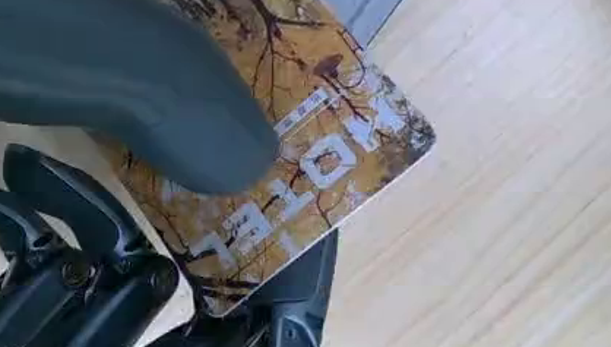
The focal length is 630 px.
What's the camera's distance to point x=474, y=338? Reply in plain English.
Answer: About 231 millimetres.
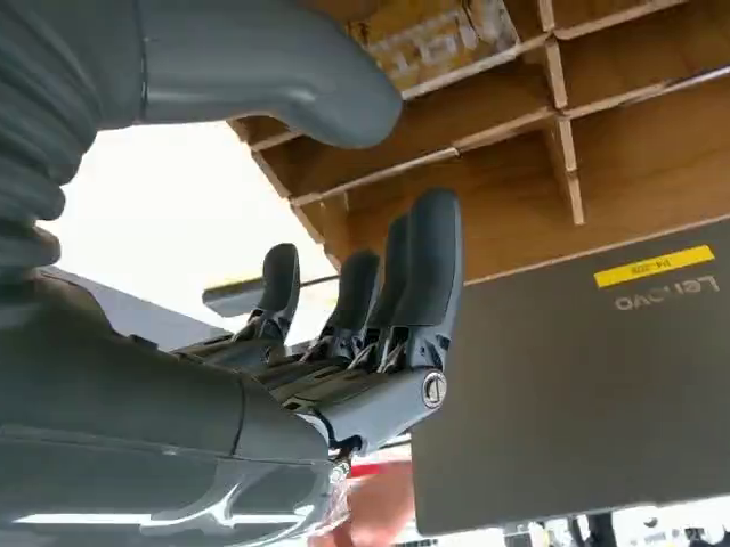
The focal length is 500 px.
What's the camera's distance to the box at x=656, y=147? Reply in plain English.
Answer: About 197 millimetres.
